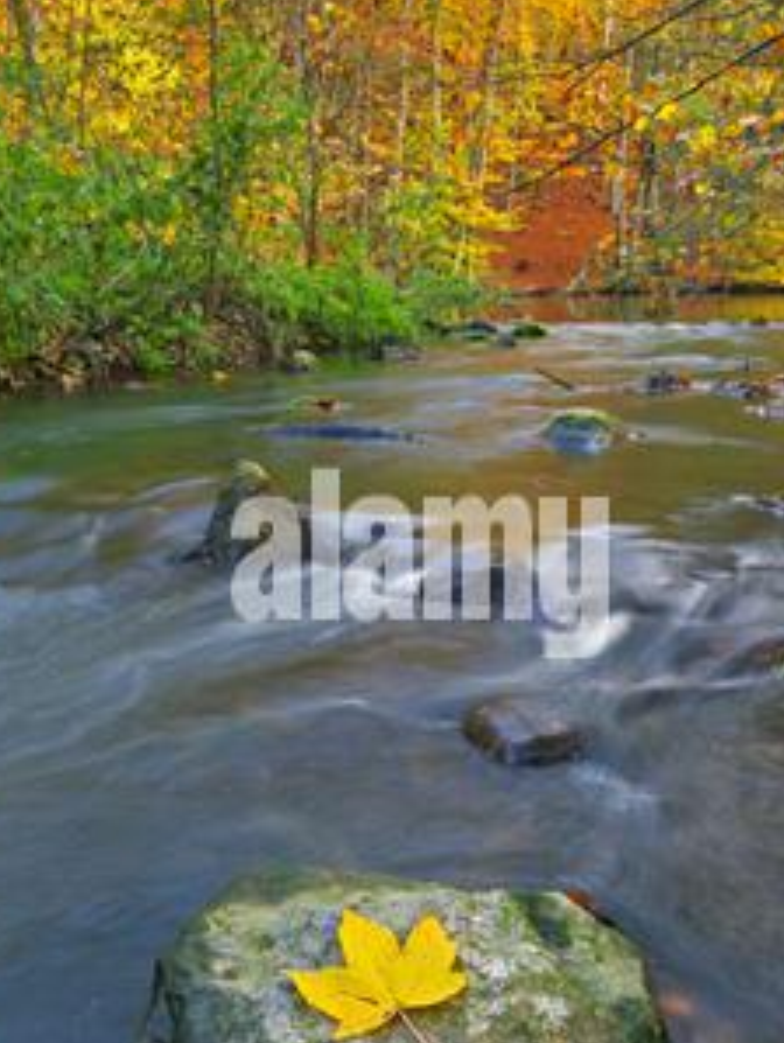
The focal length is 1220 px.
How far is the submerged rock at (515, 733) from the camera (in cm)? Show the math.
Endpoints: (462, 719), (583, 750)
Real size ≈ 29.8 cm
Size in pixels = √((583 - 462)² + (750 - 719)²) = 125 px
Depth = focal length · real size / size in pixels = 1220 · 29.8 / 125 = 290.8 cm
